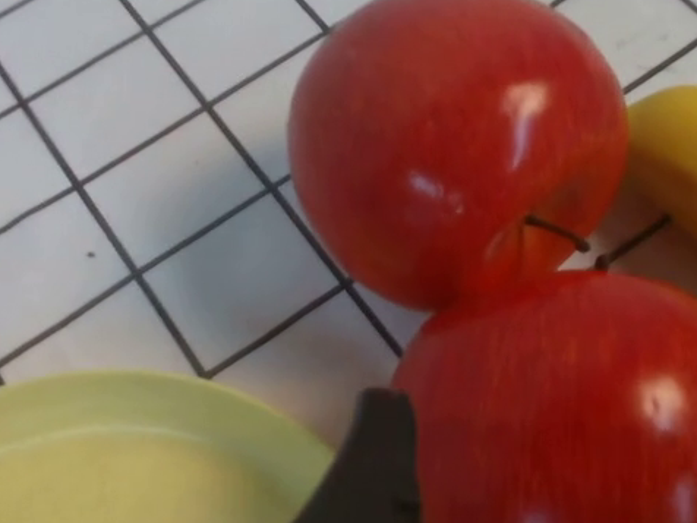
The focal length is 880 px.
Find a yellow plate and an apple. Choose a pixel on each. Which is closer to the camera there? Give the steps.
Yellow plate: at (75, 492), depth ≈ 24.1 cm
Apple: at (459, 112), depth ≈ 17.9 cm
Depths: 17.9 < 24.1
Answer: apple
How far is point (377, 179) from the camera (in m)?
0.185
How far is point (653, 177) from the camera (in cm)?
24.3
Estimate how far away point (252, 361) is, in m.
0.257
